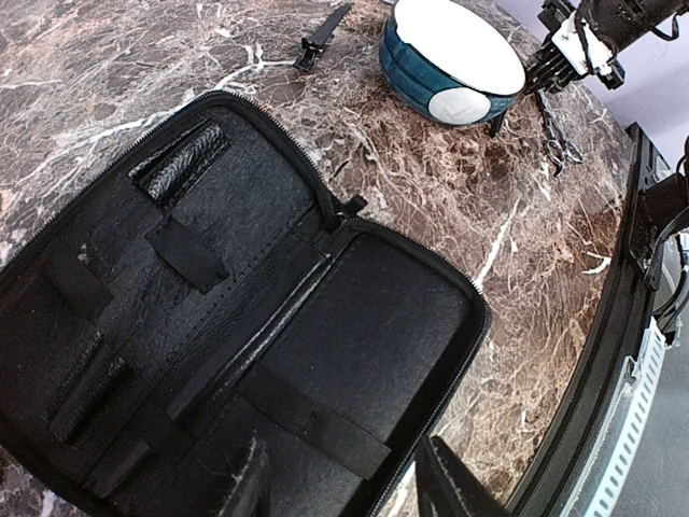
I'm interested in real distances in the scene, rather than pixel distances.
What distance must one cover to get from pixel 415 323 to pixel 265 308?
0.078 meters

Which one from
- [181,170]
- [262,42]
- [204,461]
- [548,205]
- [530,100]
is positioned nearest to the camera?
[204,461]

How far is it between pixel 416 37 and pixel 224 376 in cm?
22.8

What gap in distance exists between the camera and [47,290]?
133 mm

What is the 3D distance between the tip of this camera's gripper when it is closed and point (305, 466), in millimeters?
76

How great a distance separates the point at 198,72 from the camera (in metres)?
0.227

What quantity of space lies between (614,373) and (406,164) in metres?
0.251

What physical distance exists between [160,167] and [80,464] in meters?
0.151

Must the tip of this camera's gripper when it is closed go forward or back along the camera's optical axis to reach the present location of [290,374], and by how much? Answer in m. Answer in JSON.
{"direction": "forward", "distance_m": 0.077}

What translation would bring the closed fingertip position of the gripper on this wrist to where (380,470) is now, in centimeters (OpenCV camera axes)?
(1.9, 4.6, 6.3)

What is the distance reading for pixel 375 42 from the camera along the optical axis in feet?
0.939

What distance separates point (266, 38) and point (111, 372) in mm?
258

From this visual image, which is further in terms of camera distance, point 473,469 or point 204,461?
point 473,469

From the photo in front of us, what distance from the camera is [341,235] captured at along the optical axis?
203 millimetres

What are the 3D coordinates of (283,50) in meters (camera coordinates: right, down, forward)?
(-0.040, -0.163, 0.254)

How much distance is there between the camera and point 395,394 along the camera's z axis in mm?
173

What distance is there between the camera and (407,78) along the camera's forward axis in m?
0.220

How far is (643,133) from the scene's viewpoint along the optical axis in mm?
424

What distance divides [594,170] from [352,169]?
0.947ft

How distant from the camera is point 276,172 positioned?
7.73 inches

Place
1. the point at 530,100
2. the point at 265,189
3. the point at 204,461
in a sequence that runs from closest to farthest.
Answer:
1. the point at 204,461
2. the point at 265,189
3. the point at 530,100

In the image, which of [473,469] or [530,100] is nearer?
[473,469]

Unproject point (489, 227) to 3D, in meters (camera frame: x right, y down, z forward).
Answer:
(0.111, -0.023, 0.250)

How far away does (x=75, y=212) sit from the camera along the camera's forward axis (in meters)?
0.143

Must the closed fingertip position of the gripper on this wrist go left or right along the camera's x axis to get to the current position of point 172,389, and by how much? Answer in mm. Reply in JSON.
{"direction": "left", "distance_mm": 79}

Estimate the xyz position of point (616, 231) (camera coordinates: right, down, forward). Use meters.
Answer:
(0.290, -0.030, 0.304)
